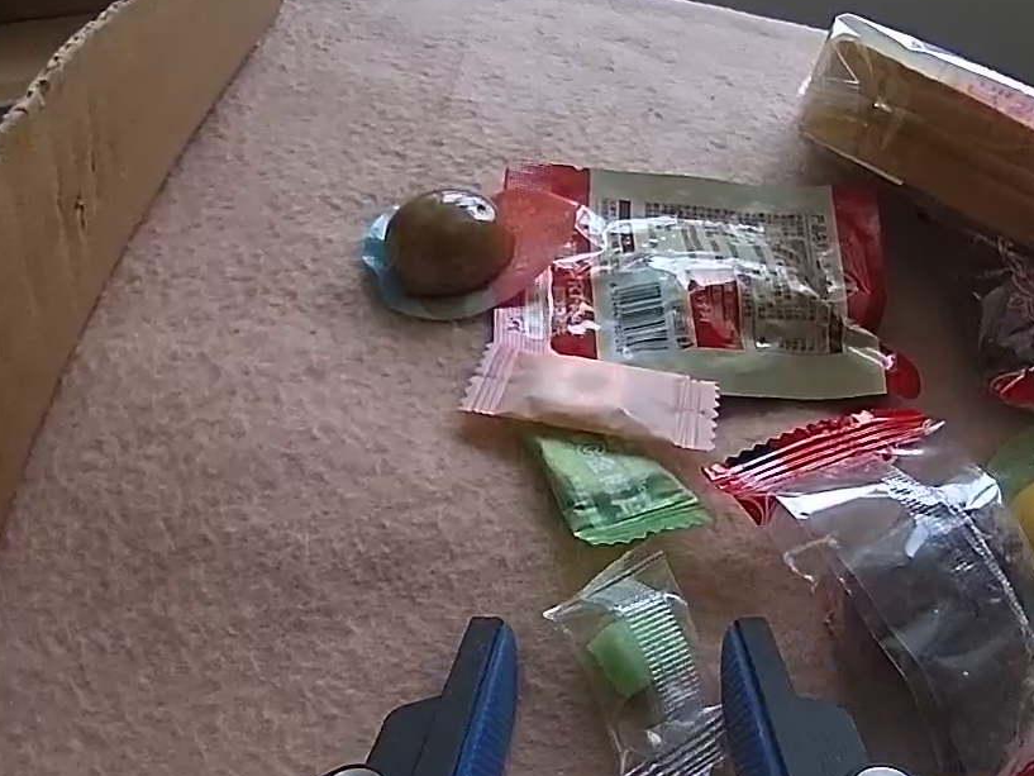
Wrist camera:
Suppose the frame gets spun around a half turn. Would the brown ball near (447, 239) then be to the left or right of the red-and-white packet near (757, 291)?
right
If the robot exchanged the positions of the brown ball and the red-and-white packet near (757, 291), would the brown ball appear on the right or left of the red-and-white packet near (757, 291)?
right
